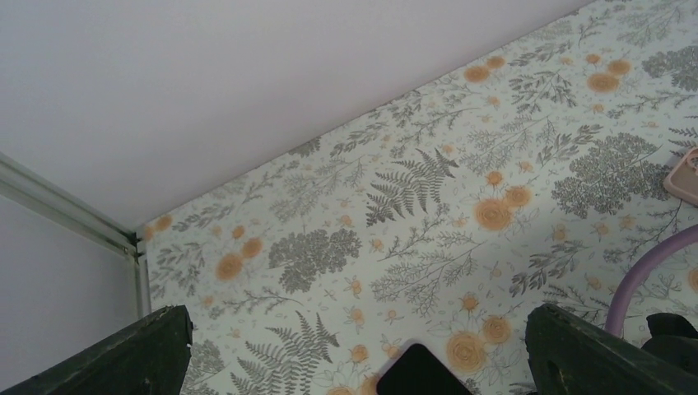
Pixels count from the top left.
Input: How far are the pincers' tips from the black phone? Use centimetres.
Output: 32.4 cm
